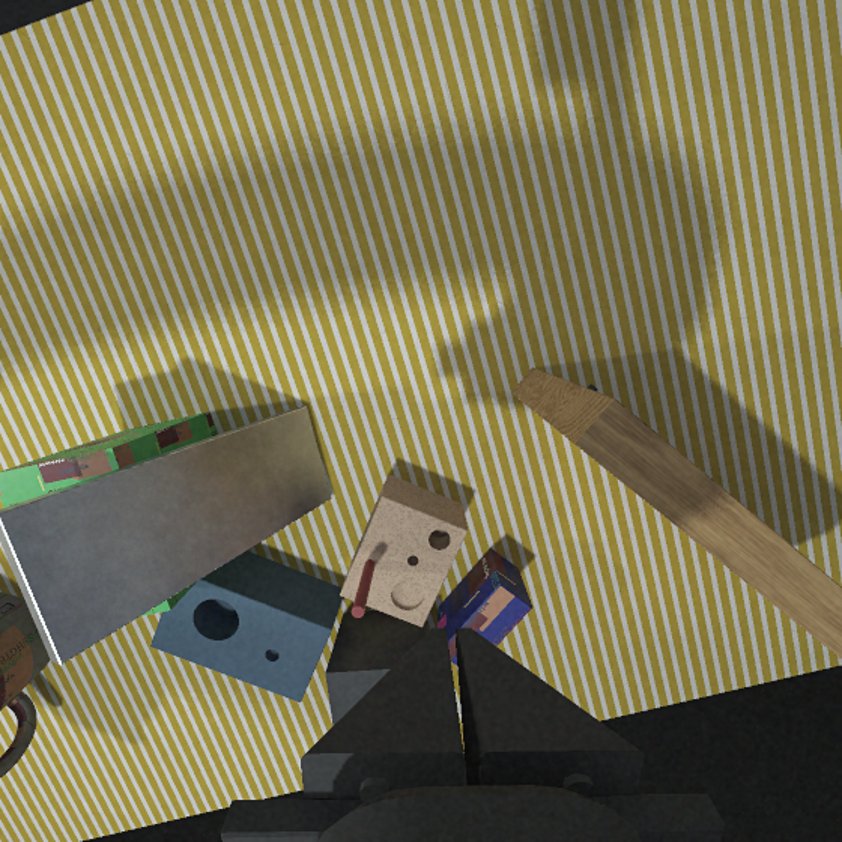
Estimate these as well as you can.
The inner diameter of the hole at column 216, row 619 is 2.7 cm.
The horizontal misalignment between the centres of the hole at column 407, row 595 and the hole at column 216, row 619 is 11.2 cm.
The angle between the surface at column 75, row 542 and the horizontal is 59°.
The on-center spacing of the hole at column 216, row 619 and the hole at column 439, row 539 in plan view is 13.8 cm.
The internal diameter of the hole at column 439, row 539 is 1.2 cm.
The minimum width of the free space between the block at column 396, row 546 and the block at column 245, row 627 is 2.0 cm.
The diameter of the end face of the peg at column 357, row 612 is 0.6 cm.
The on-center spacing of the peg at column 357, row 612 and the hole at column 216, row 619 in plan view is 9.6 cm.
